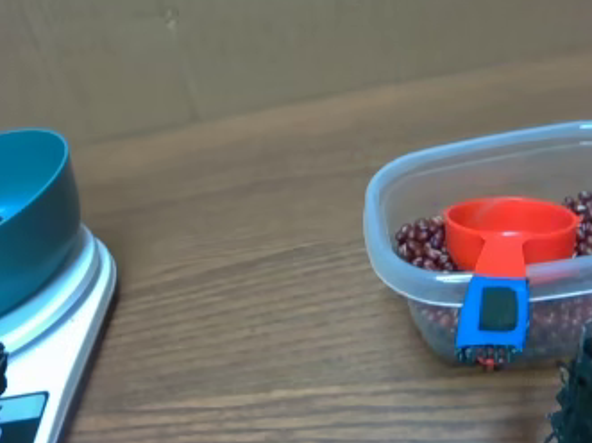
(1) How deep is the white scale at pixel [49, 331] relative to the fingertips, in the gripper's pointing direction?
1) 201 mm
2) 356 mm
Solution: 1
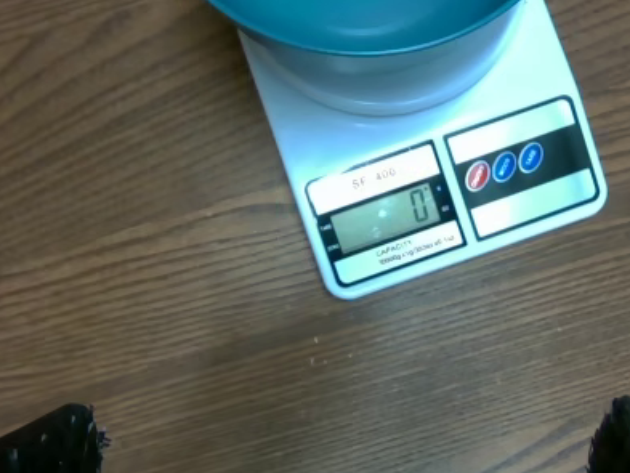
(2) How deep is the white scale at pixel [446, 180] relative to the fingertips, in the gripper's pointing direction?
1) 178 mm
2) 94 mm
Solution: 1
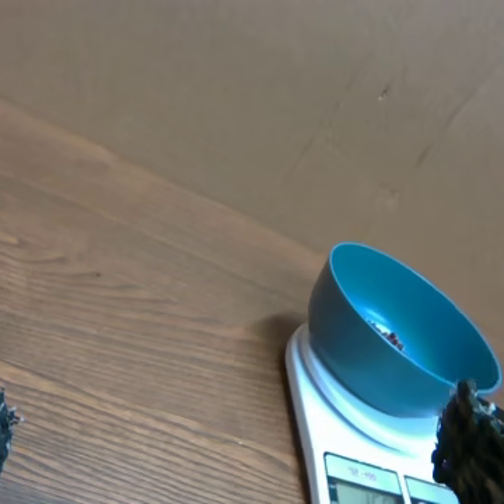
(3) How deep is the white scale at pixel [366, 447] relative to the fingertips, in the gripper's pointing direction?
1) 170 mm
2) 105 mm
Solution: 1
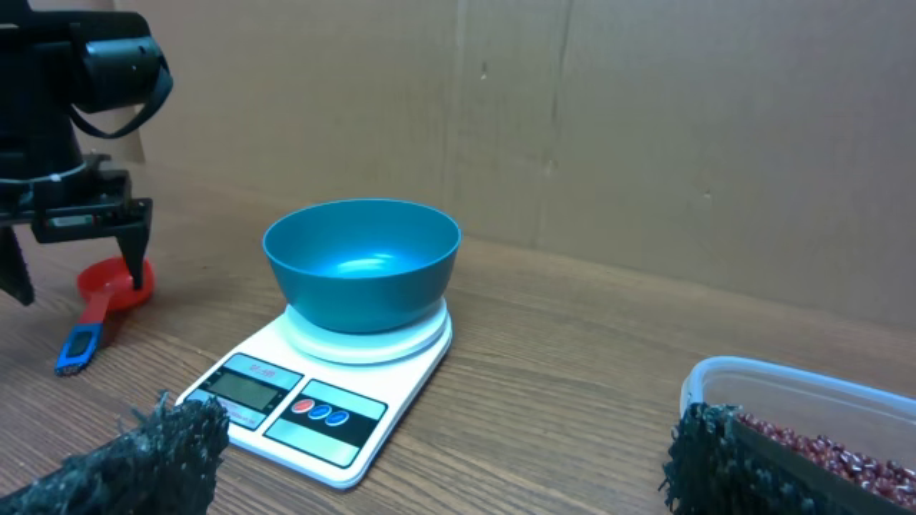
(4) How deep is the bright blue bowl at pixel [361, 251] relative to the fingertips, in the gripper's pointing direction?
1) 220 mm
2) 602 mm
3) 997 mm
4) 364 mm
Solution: 4
